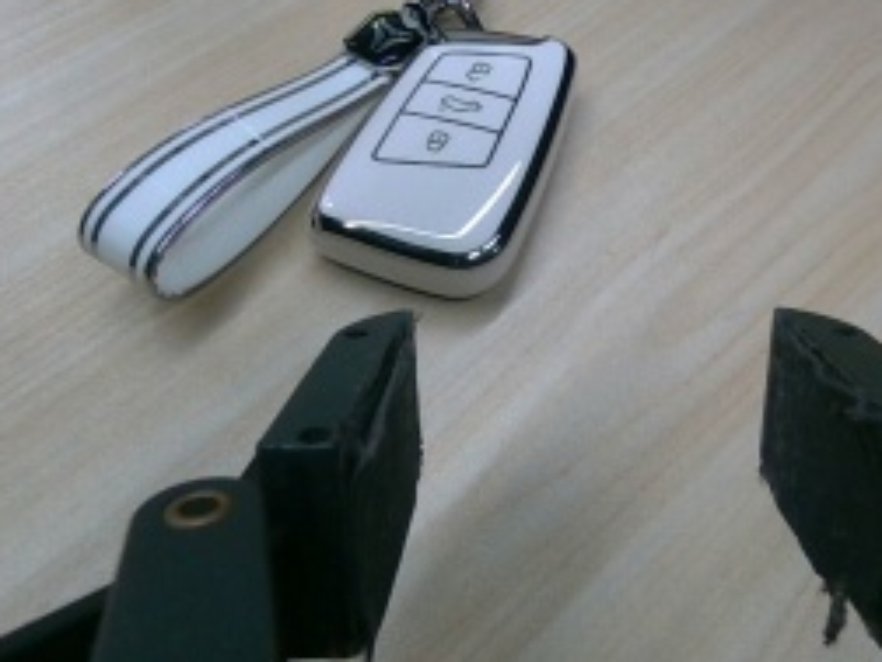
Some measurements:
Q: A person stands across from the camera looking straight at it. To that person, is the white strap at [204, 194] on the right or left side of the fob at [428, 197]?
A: Right.
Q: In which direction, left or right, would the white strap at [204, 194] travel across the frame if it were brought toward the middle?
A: Right.
